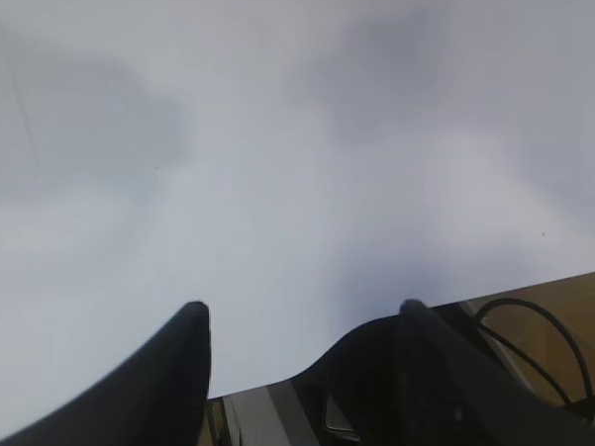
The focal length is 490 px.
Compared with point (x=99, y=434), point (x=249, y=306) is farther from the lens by 20 cm.
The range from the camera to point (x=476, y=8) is 26 cm.
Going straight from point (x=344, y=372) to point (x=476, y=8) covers 22 cm.
